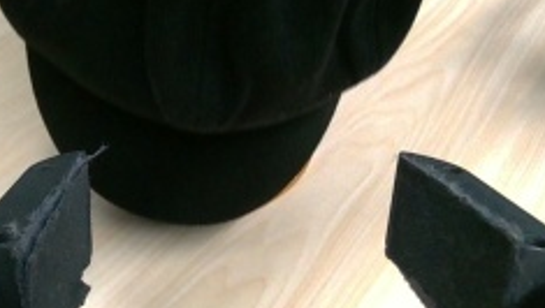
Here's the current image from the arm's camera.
depth of the spot at pixel x=253, y=151
(in m) Return JSON.
=> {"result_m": 0.252}
Any cap in view? Return JSON.
=> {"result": true}
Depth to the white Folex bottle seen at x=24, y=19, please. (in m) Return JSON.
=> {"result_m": null}
